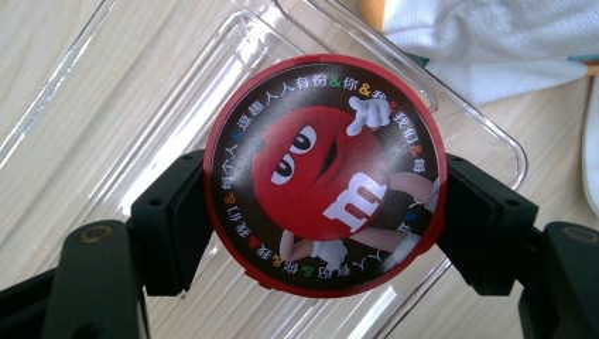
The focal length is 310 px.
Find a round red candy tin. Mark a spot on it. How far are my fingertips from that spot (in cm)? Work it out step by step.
Where the fingertips would meet: pixel (325, 189), depth ≈ 11.4 cm
Round red candy tin: pixel (325, 171), depth ≈ 7.2 cm
Ahead = object depth − fingertip depth = 7.2 − 11.4 = -4.2 cm
Right of the fingertips ≈ -0.3 cm
Down from the fingertips ≈ -0.7 cm
Straight-line distance = √(ahead² + right² + down²) = √((-4.2)² + (-0.3)² + (-0.7)²) = 4.3 cm
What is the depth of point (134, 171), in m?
0.195
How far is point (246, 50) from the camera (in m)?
0.187
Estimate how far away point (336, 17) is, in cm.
18.2
